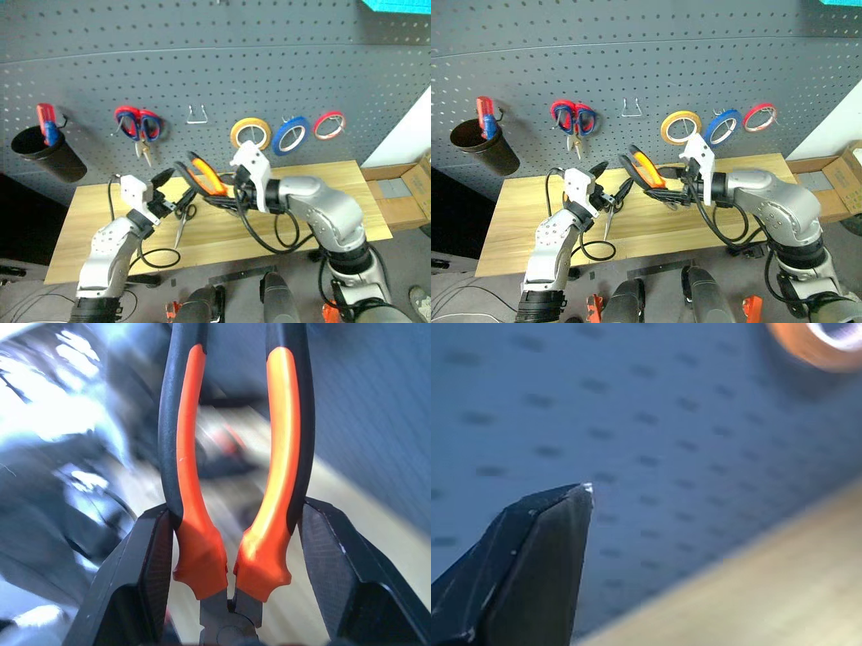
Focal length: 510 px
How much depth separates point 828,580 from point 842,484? Roughly 6.7 centimeters.
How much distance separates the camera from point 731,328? That's 24.6 centimeters.
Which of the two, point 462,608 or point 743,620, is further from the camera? I think point 743,620.
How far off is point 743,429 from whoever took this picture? Roughly 29.2 centimeters.
